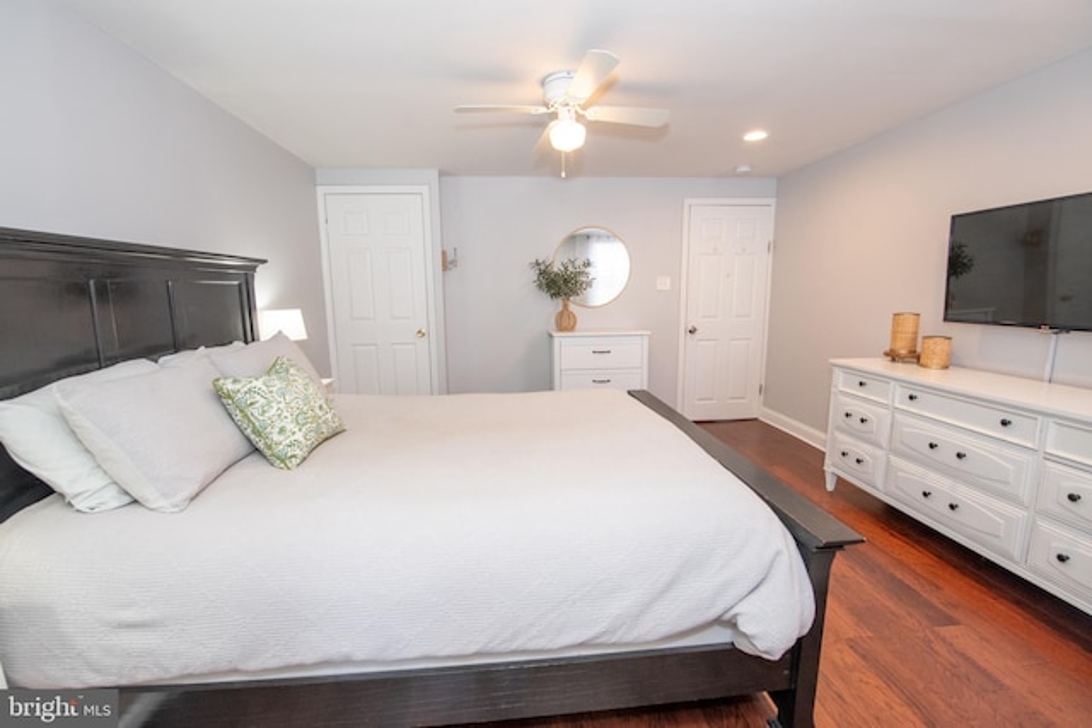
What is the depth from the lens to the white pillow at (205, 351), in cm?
164.5
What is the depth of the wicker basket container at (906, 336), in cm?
266.6
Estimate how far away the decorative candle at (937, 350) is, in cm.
247.5
